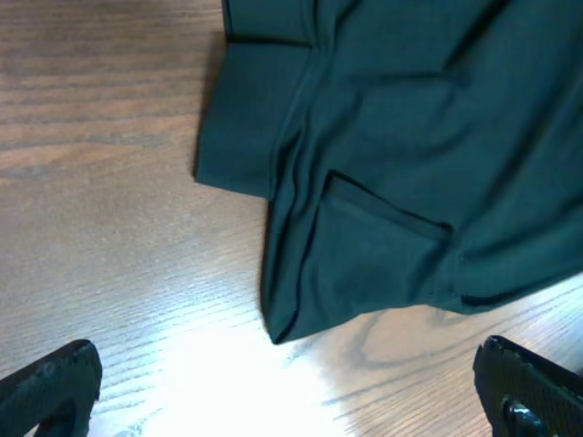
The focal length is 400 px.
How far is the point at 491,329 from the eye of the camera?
16.23 inches

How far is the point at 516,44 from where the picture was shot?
0.420 meters

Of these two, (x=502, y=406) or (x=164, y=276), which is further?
(x=164, y=276)

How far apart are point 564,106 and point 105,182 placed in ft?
1.581

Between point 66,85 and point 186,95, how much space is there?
0.082m

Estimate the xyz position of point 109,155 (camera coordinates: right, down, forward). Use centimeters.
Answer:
(-13.1, -4.5, 28.1)

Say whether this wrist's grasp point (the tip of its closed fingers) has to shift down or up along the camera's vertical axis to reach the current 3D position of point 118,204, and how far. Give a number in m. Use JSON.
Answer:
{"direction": "up", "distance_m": 0.044}

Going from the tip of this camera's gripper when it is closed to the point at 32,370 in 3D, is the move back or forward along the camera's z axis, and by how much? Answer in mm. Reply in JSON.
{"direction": "back", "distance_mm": 23}

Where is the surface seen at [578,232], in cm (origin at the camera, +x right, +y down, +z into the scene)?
(33.3, 1.6, 45.7)

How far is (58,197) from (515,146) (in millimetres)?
434

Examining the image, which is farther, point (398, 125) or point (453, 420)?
point (453, 420)

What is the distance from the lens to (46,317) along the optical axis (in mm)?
267

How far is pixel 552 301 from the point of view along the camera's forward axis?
0.445 metres

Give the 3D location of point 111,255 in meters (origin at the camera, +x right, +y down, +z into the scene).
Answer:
(-0.130, 0.027, 0.282)

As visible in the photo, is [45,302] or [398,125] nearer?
[45,302]

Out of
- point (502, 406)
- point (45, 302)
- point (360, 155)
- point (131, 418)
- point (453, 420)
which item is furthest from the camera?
point (453, 420)

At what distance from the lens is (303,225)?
32.8 cm

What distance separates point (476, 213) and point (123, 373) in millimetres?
354

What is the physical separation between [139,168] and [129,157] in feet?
0.033

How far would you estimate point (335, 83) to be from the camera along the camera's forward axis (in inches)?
13.53

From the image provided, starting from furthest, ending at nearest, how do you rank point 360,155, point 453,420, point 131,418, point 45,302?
point 453,420, point 360,155, point 131,418, point 45,302

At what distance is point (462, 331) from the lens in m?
0.398

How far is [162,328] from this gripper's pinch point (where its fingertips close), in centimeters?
22.6

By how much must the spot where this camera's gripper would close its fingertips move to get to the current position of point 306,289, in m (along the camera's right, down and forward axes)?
(0.014, 0.026, 0.237)

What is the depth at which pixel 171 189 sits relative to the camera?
29.7cm

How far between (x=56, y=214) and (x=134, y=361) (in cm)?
11.9

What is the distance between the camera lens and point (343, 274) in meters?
0.346
